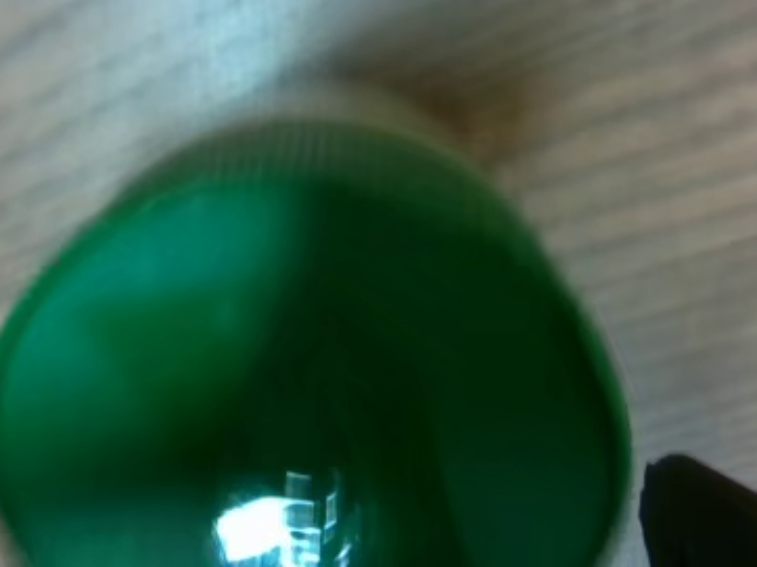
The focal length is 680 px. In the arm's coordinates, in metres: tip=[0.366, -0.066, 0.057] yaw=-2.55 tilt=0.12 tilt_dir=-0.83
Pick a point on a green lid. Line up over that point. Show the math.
Green lid: at (302, 415)
Going straight down, the gripper lands at: (328, 308)
Offset right in the image ~ -0.001 m
Offset up in the image ~ 0.026 m, after correcting for the viewing angle (in raw pixels, the point is below the landing spot)
Image right, in the arm's axes = (cos(yaw), sin(yaw)) = (cos(-2.55), sin(-2.55)) = (-0.830, -0.558)
Image up, in the arm's axes = (-sin(yaw), cos(yaw)) = (0.558, -0.830)
Move = offset right * image right + offset up * image up = -0.001 * (-0.830, -0.558) + 0.026 * (0.558, -0.830) = (0.015, -0.021) m
Goal = tip + move = (0.366, -0.066) + (0.015, -0.021) = (0.381, -0.087) m
Distance to move = sqrt(0.015**2 + (-0.021)**2) = 0.026 m
Lined up before the move (within 0.02 m)? 0.026 >= 0.02, so no
